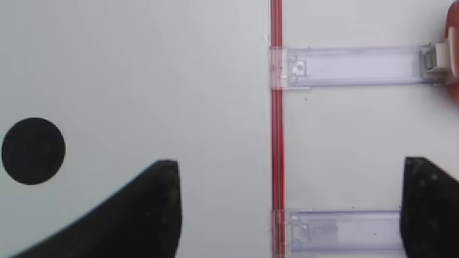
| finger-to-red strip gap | 0.269 m |
